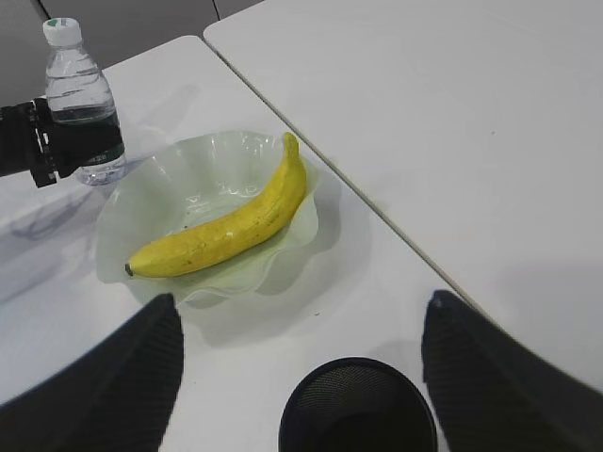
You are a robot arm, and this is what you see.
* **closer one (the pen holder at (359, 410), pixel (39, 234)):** the pen holder at (359, 410)
